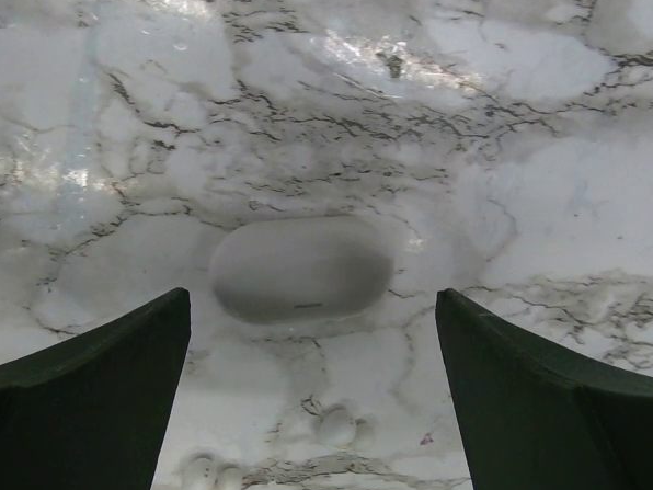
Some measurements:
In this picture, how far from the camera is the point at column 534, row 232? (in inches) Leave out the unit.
7.3

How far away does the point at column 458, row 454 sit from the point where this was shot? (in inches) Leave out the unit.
9.2

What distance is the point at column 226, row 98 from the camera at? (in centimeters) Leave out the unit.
14.4

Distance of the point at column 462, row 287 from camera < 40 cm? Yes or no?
yes

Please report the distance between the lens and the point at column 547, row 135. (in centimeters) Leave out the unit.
16.9

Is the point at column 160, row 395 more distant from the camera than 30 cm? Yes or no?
no

